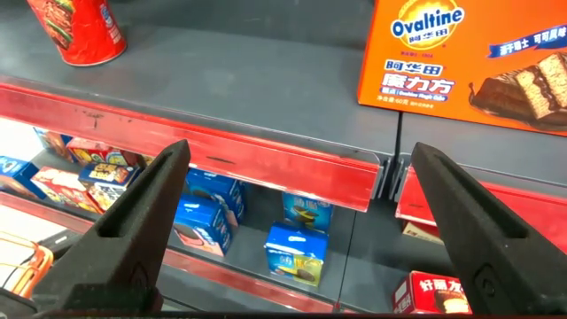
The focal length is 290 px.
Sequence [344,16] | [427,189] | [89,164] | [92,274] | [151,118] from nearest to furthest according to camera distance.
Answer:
[92,274], [427,189], [151,118], [344,16], [89,164]

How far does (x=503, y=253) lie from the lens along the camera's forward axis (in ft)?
0.231

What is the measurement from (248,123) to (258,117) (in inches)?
0.43

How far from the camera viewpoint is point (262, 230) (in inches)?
26.23

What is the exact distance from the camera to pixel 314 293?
0.571 metres

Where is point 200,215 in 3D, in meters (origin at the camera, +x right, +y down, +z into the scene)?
(-0.163, 0.112, 0.573)

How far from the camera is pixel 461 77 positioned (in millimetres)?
204

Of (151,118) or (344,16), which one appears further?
(344,16)

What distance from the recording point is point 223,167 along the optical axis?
0.857ft

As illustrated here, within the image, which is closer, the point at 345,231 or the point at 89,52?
the point at 89,52

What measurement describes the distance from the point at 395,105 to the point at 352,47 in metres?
0.112

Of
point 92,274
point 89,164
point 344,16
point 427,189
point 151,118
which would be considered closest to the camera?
point 92,274

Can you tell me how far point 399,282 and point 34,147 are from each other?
3.340 ft

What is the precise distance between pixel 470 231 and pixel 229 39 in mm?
326

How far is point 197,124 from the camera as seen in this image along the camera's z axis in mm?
256

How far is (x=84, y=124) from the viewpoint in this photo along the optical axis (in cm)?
29.0

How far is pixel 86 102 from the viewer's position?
0.277m

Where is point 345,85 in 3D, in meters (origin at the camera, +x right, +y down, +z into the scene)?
(0.058, -0.069, 0.270)

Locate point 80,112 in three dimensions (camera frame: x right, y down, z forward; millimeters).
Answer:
(-200, -46, 283)

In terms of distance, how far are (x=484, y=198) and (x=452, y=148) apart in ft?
0.472

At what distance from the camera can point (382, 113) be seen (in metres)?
0.242

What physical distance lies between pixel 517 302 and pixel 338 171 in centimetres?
16.0
